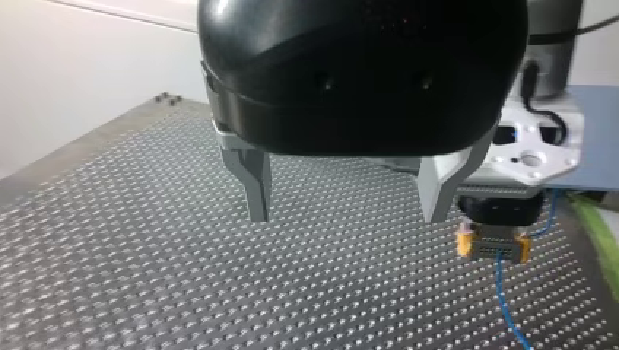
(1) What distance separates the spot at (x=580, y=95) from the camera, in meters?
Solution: 0.804m.
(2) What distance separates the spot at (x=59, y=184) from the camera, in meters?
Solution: 0.582m.
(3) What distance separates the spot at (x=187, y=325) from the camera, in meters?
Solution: 0.423m.
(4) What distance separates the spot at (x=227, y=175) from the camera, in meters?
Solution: 0.676m.
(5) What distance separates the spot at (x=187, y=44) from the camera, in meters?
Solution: 1.070m.
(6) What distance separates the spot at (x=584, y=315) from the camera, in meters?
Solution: 0.532m.
